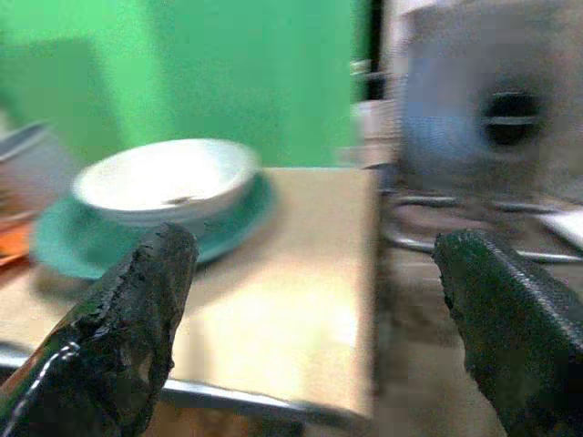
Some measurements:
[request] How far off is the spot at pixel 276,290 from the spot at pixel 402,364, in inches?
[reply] The distance is about 30 in.
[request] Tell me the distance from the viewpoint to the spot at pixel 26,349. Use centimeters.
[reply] Somewhere near 25 cm.
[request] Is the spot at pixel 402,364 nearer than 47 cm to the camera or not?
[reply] no
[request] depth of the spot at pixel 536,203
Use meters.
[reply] 0.80 m.
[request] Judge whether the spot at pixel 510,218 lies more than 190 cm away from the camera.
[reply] no
